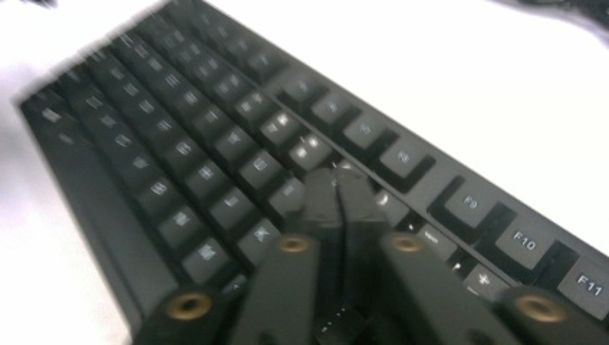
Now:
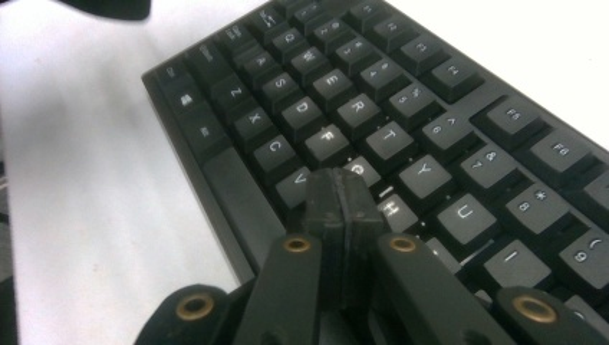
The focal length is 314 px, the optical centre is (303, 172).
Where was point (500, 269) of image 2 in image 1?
[280, 201]
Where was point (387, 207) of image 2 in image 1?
[203, 172]
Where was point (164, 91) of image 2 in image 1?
[32, 111]
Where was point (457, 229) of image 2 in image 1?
[253, 178]
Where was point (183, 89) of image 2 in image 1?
[49, 107]
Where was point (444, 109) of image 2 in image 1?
[256, 90]
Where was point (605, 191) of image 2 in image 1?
[356, 131]
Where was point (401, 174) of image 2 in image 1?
[216, 145]
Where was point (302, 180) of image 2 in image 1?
[141, 164]
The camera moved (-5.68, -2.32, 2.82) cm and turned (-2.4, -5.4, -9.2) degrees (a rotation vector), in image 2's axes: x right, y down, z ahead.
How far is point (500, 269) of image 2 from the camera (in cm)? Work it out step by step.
In image 1: (280, 201)
Lens distortion: small
Corrected for the turn = (280, 201) rotated by (2.4, 5.4, 9.2) degrees = (306, 186)
Disparity in x = 306 - 500 = -194 px
Pixels from centre = 306 - 303 = 3 px
Depth = (focal length * move right - pixels from centre * move ahead) / disparity = (314 * (-5.68) - 3 * 2.82) / (-194) = (-1783.52 - 8.46) / (-194) = -1791.98 / (-194) = 9.2 cm
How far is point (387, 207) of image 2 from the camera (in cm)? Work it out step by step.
In image 1: (203, 172)
Lens distortion: small
Corrected for the turn = (203, 172) rotated by (2.4, 5.4, 9.2) degrees = (237, 146)
Disparity in x = 237 - 387 = -150 px
Pixels from centre = 237 - 303 = -66 px
Depth = (focal length * move right - pixels from centre * move ahead) / disparity = (314 * (-5.68) - (-66) * 2.82) / (-150) = (-1783.52 - (-186.12)) / (-150) = -1597.4 / (-150) = 10.6 cm
